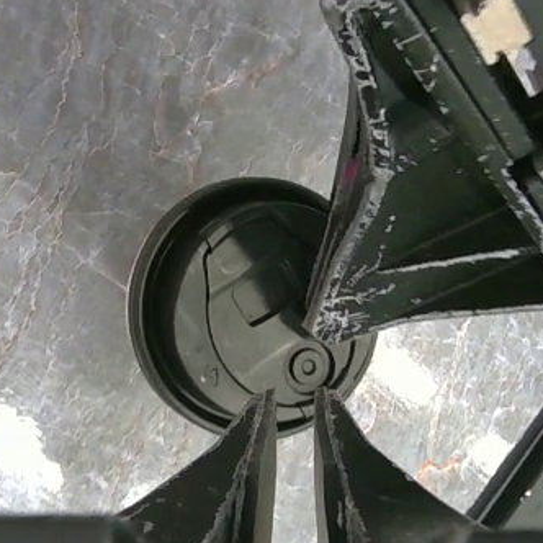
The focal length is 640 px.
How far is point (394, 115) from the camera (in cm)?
12.0
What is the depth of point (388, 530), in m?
0.073
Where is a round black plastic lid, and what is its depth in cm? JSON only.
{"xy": [219, 275], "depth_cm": 19.6}
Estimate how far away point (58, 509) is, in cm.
29.4
